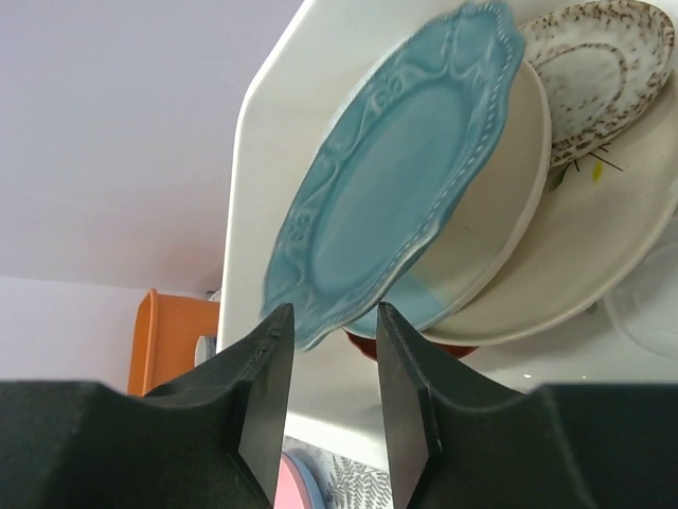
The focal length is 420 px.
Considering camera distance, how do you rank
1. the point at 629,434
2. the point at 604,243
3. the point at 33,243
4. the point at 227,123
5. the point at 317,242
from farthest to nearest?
the point at 33,243, the point at 227,123, the point at 317,242, the point at 604,243, the point at 629,434

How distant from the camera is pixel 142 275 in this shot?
3.061 feet

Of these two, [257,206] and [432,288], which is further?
[257,206]

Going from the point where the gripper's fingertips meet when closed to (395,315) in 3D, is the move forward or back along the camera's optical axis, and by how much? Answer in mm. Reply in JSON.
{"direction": "back", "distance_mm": 21}

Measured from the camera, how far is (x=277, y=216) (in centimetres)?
38.1

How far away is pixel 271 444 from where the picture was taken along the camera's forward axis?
0.101 metres

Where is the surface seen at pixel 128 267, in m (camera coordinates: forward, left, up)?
(0.885, 0.450, -0.018)

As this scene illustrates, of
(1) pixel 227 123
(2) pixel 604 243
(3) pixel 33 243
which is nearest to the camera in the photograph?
(2) pixel 604 243

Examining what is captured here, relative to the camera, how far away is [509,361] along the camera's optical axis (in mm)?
284

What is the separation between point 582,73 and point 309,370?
0.285 metres

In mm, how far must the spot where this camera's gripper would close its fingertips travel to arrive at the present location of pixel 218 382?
73

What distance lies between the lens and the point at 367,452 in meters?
0.156

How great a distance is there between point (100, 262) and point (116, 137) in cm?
45.3

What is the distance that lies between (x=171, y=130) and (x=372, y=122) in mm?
309

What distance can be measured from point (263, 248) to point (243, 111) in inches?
4.97

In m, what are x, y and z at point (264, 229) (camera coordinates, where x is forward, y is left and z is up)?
(0.374, 0.067, 0.027)

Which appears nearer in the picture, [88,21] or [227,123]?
[88,21]

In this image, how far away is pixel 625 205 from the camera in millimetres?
198

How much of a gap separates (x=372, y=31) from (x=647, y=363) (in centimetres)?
26.3

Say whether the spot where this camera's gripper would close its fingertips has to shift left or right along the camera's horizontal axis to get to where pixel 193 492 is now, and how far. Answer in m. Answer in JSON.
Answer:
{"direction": "left", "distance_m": 0.019}

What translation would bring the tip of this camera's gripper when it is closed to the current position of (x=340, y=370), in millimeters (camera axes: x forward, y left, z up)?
(217, -2, -79)

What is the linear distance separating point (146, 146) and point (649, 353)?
1.713 ft

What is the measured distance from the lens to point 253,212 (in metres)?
0.373

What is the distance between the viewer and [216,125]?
47.7cm

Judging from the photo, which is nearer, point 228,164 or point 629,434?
point 629,434

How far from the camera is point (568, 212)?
0.222 meters

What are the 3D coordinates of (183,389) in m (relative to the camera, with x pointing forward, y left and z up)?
(0.074, 0.028, -0.023)
